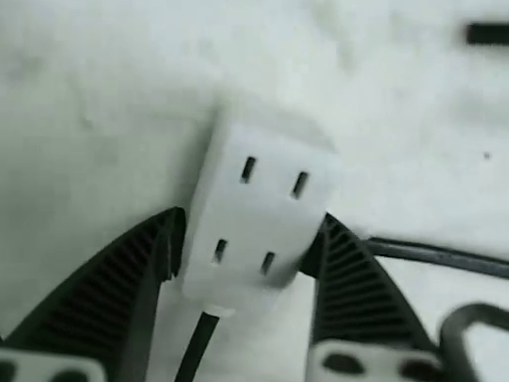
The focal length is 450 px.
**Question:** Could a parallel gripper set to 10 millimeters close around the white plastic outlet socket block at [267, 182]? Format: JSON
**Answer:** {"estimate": false}

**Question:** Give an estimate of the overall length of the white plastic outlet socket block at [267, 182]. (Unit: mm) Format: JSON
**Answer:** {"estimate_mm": 59}

